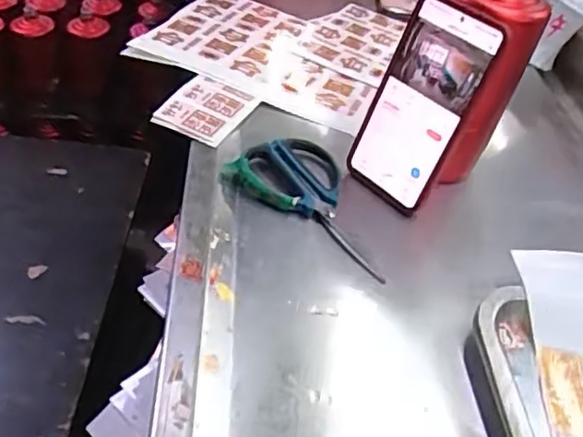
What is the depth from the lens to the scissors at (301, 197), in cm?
52.3
